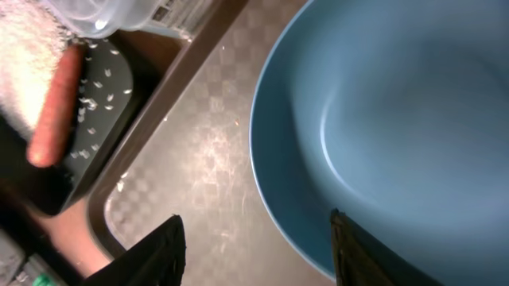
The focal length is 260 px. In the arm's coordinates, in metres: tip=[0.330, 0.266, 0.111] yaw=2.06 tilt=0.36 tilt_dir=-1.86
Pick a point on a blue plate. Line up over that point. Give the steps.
Blue plate: at (380, 114)
Spot straight below the gripper: (288, 164)
Gap right in the picture ≈ 0.061 m
Gap up in the picture ≈ 0.039 m
Picture right, in the arm's axes = (cos(yaw), sin(yaw)) = (cos(2.06), sin(2.06)) = (-0.470, 0.883)
Picture up, in the arm's axes = (-sin(yaw), cos(yaw)) = (-0.883, -0.470)
Move = gap right × picture right + gap up × picture up = 0.061 × (-0.470, 0.883) + 0.039 × (-0.883, -0.470) = (-0.063, 0.036) m
New position = tip + move = (0.330, 0.266) + (-0.063, 0.036) = (0.267, 0.302) m
Length of the move = √((-0.063)² + 0.036²) = 0.073 m
Lined up to begin with (within 0.02 m)? 0.073 ≥ 0.02, so no
